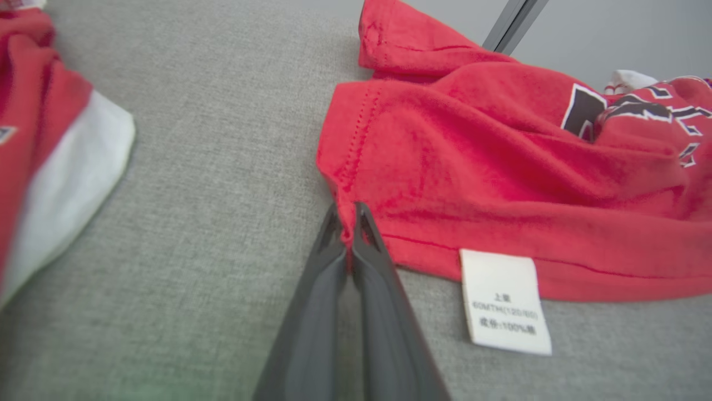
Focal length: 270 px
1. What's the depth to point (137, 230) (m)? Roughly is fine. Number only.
0.09
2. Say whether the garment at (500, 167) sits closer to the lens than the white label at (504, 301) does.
No.
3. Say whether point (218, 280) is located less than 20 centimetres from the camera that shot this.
Yes.
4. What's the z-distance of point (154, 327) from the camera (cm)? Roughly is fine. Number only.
7
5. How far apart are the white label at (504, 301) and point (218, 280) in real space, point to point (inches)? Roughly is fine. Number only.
4
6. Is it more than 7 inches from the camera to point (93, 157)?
No.
